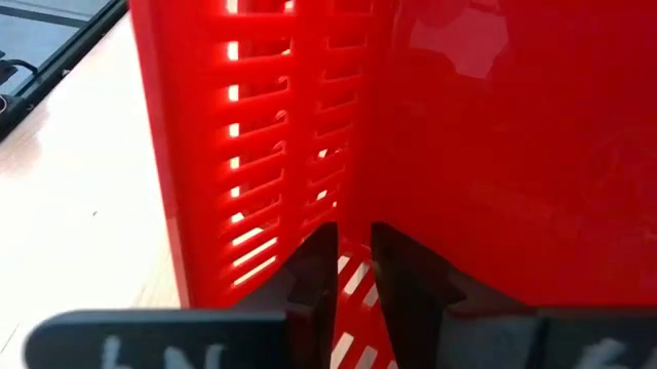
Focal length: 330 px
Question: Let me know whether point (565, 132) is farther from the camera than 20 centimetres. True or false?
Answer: False.

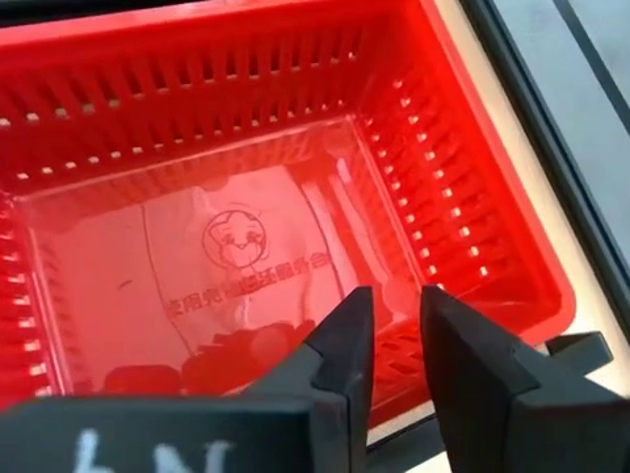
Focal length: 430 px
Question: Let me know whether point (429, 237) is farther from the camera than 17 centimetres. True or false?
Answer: True.

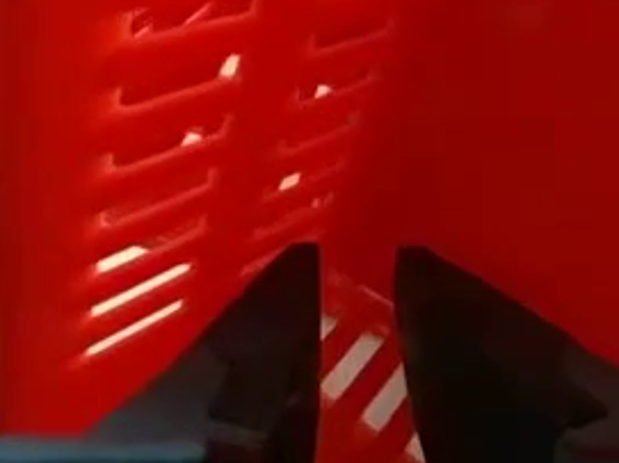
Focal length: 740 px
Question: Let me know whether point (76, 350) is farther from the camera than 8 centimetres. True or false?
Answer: True.

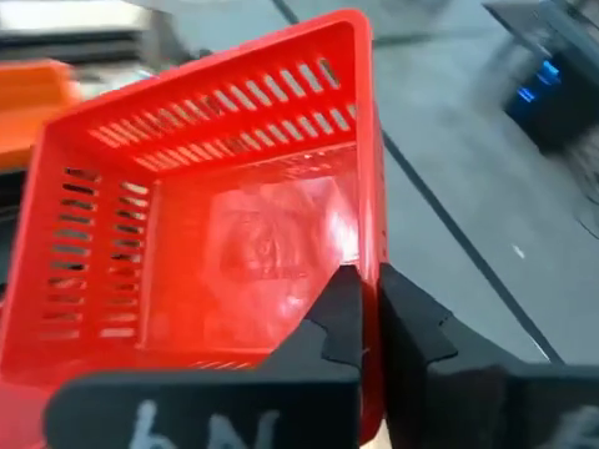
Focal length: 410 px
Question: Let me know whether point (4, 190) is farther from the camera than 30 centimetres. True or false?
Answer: True.

